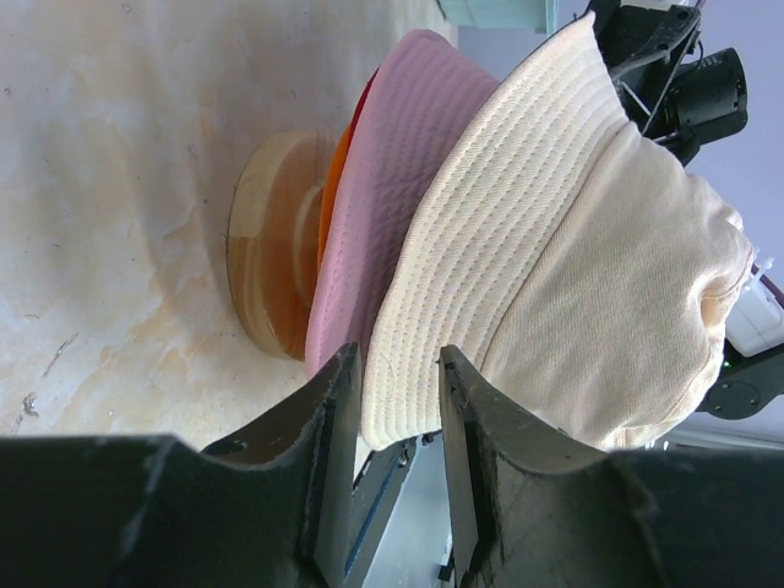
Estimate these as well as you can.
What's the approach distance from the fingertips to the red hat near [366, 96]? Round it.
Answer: About 4in.
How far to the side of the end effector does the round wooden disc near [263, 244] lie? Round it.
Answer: Left 3in.
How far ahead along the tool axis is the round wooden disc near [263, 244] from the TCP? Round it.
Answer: About 4in.
